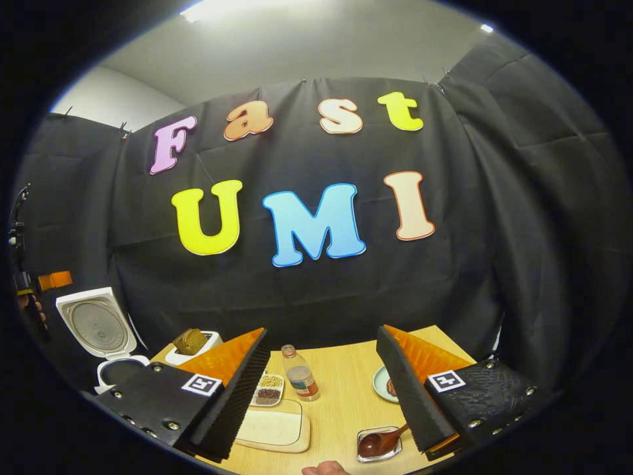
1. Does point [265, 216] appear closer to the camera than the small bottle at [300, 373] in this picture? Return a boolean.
False
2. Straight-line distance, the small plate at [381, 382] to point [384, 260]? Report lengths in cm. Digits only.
48.2
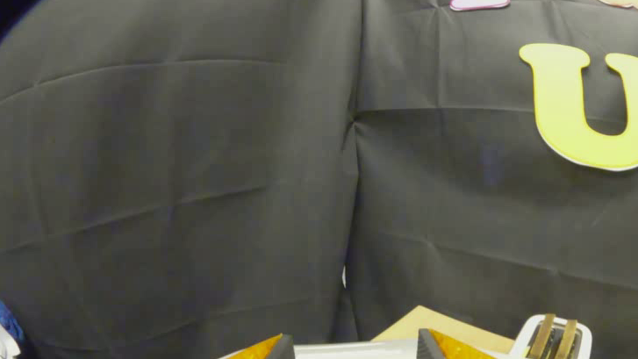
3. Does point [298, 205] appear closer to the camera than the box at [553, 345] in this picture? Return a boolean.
False
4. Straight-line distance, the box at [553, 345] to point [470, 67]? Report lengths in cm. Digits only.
70.3
